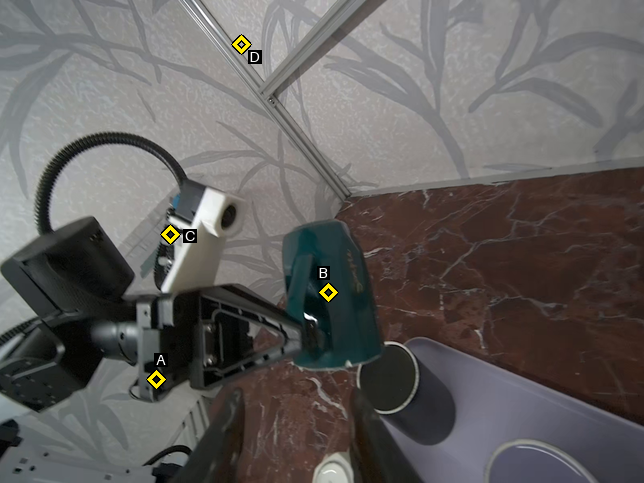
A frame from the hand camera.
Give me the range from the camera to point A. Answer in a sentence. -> The depth at point A is 6.5 inches.
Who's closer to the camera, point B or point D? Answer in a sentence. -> Comparing how far point B and point D are from the camera, the nearer is point B.
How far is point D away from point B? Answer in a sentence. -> The estimated distance from point B to point D is 29.1 inches.
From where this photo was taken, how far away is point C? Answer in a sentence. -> As far as I can tell, point C is 8.3 inches from the camera.
